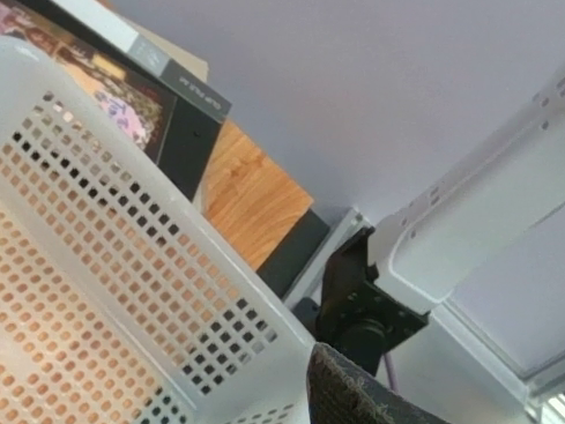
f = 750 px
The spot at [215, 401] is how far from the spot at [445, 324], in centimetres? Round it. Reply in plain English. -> It's about 41 centimeters.
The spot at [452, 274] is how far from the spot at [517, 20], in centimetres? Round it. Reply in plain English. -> It's about 35 centimeters.
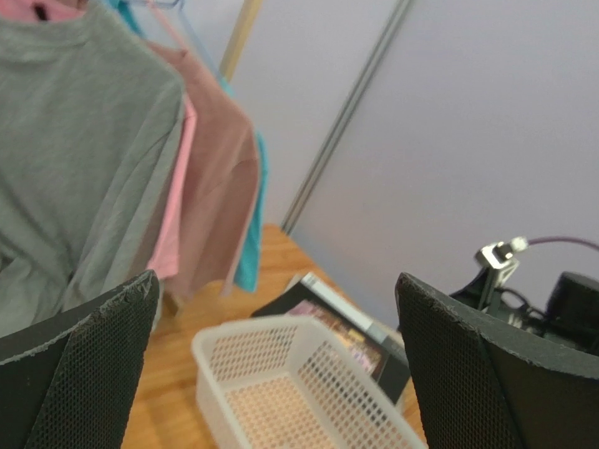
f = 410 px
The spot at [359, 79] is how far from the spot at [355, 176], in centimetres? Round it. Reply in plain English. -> It's about 26 centimeters.
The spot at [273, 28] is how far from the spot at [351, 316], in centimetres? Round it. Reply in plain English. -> It's about 65 centimeters.
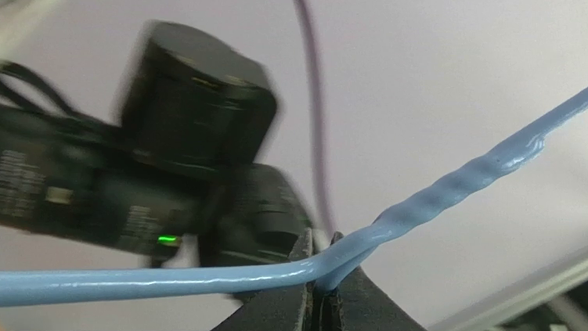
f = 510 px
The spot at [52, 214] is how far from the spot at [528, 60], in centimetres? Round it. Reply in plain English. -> It's about 64 centimeters.
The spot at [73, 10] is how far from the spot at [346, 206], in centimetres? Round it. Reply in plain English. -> It's about 43 centimeters.
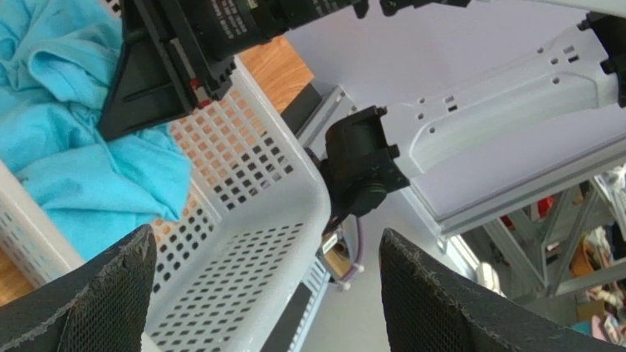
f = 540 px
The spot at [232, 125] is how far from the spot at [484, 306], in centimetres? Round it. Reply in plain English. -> It's about 42 centimeters.
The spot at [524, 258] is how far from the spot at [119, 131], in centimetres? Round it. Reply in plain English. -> It's about 303 centimeters.
